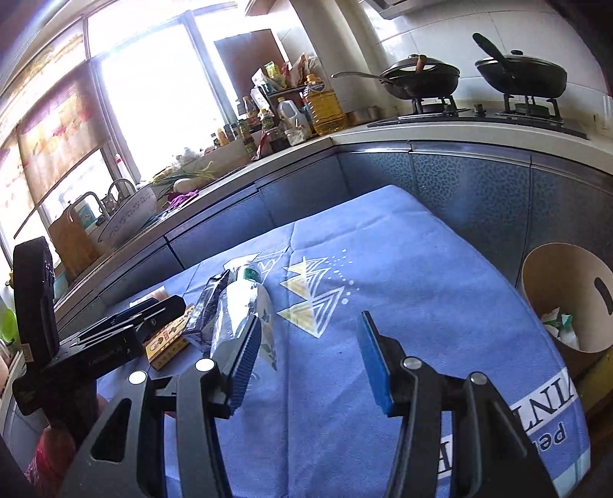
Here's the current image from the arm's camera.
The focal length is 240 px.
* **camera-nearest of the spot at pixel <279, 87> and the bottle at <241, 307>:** the bottle at <241, 307>
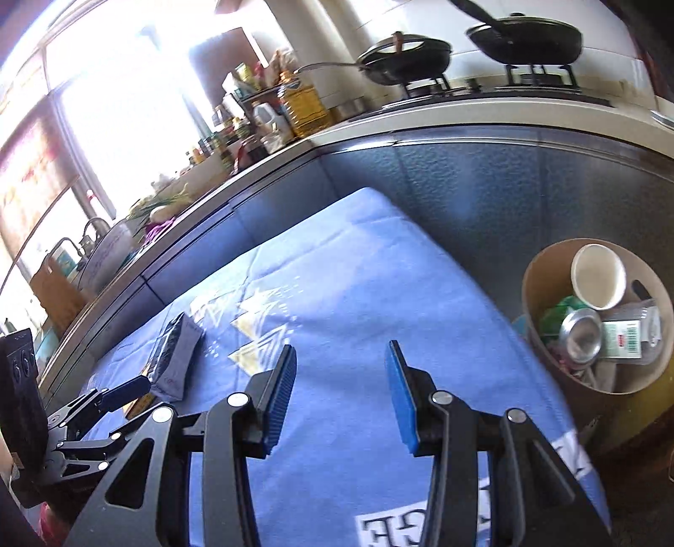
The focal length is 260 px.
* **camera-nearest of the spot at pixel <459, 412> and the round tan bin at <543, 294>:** the spot at pixel <459, 412>
